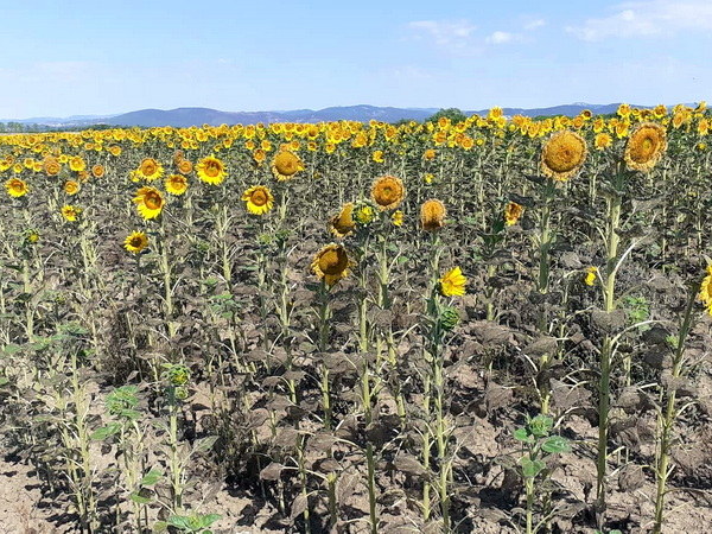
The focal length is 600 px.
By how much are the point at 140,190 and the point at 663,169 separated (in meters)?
7.94

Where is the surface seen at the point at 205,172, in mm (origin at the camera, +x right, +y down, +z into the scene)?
(-1626, -1021, 6460)

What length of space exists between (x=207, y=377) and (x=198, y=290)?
1.02m

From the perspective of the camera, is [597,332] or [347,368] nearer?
[347,368]

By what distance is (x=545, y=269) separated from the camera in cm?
386

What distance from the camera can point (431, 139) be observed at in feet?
39.9

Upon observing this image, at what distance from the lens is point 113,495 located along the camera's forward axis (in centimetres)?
411

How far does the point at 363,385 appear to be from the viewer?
138 inches

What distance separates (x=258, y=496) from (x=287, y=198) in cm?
479

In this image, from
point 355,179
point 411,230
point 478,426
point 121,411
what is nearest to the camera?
point 121,411

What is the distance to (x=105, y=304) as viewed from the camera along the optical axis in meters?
7.18

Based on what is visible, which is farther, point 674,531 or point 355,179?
point 355,179

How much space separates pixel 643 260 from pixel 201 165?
196 inches

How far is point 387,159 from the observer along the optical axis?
440 inches

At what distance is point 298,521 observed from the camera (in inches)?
152

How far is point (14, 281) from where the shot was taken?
5.30 metres

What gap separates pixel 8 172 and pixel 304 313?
1258 cm

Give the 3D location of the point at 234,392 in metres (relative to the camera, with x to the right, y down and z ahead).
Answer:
(-1.08, 1.11, 5.30)

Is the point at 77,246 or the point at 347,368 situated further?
the point at 77,246

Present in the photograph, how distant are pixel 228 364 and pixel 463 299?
299cm

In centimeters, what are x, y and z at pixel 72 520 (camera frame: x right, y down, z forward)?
(-186, 166, 388)

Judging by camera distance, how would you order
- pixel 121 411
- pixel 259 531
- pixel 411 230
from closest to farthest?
pixel 121 411 < pixel 259 531 < pixel 411 230

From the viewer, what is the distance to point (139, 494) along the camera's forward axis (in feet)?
9.15
